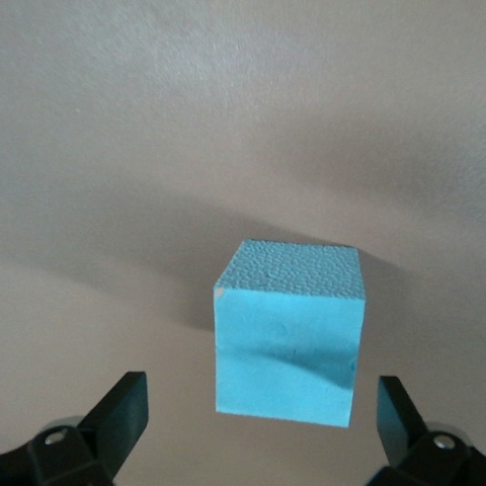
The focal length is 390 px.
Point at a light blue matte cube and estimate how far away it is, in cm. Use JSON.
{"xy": [290, 299], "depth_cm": 15.1}
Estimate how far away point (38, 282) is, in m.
0.228
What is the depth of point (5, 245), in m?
0.221
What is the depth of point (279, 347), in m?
0.158
